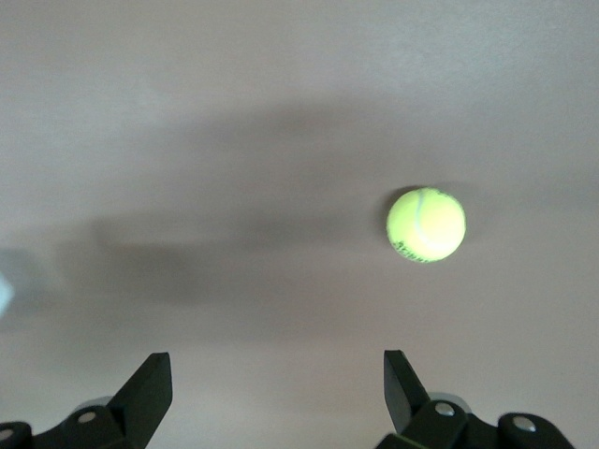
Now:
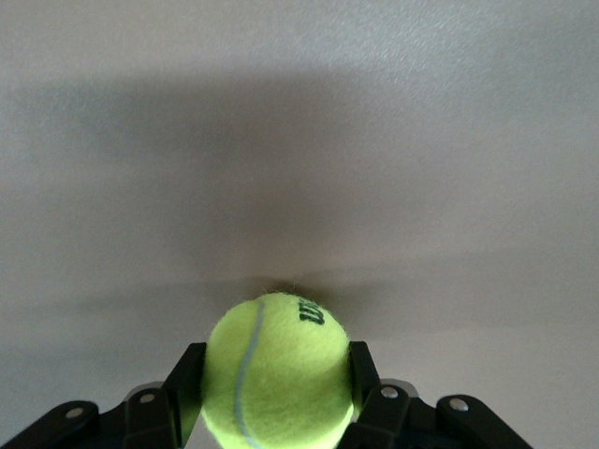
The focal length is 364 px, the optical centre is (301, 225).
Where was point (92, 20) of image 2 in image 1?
[350, 70]
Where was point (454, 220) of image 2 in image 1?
[512, 153]
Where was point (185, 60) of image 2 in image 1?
[388, 84]
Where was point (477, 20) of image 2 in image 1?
[522, 59]
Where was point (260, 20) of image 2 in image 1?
[423, 66]
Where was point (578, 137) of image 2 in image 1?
[577, 110]
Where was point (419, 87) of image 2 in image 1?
[495, 90]
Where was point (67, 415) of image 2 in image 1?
on the gripper
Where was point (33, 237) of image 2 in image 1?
[305, 167]
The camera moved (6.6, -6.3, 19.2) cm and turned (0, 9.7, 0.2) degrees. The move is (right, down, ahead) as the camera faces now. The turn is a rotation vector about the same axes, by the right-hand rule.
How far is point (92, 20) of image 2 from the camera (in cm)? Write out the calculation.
Same point in image 1: (350, 70)
Lens distortion: small
Without the rotation = (350, 70) rotated by (0, -9.7, -0.2) degrees = (288, 71)
Disparity in x = 288 − 92 = 196 px
Pixels from centre = 288 − 301 = -13 px
Depth = (focal length × move right − pixels from centre × move ahead) / disparity = (364 × 6.6 − (-13) × 19.2) / 196 = (2402.4 − (-249.6)) / 196 = 2652 / 196 = 13.5 cm
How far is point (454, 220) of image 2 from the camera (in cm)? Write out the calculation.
Same point in image 1: (512, 153)
Lens distortion: small
Without the rotation = (512, 153) rotated by (0, -9.7, -0.2) degrees = (436, 158)
Disparity in y = 158 − 220 = -62 px
Pixels from centre = 158 − 225 = -67 px
Depth = (focal length × move down − pixels from centre × move ahead) / disparity = (364 × (-6.3) − (-67) × 19.2) / (-62) = (-2293.2 − (-1286.4)) / (-62) = -1006.8 / (-62) = 16.2 cm
